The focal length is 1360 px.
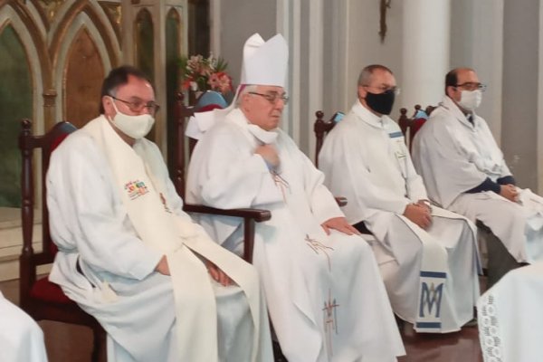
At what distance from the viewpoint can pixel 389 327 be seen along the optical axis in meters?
6.55

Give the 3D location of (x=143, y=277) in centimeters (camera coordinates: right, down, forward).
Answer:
(-50, 38, 535)

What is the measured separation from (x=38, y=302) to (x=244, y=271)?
86cm

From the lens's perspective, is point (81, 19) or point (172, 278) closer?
point (172, 278)

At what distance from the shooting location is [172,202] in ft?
20.1

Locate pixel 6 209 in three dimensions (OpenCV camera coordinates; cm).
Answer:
(-189, 20, 973)

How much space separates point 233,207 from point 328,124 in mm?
2284

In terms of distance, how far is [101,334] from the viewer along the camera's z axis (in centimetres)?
563

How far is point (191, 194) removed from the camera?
21.8 feet

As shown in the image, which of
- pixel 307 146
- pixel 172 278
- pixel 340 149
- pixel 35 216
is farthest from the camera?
pixel 307 146

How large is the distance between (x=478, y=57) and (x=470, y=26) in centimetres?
30

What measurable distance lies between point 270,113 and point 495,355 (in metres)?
3.06

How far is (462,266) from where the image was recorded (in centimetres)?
798

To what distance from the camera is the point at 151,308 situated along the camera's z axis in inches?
207

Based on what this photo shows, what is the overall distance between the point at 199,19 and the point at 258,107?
14.7 ft

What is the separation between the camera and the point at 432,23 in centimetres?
1080

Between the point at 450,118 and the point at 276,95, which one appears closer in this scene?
the point at 276,95

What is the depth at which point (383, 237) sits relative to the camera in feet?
25.3

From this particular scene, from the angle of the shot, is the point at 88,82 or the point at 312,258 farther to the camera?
the point at 88,82

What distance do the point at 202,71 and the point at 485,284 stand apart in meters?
2.61

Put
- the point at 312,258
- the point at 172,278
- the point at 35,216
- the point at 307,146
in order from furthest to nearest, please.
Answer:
the point at 307,146 → the point at 35,216 → the point at 312,258 → the point at 172,278

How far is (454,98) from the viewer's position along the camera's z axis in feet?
29.8

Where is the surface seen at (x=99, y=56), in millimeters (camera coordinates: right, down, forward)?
(-1300, -938, 10282)
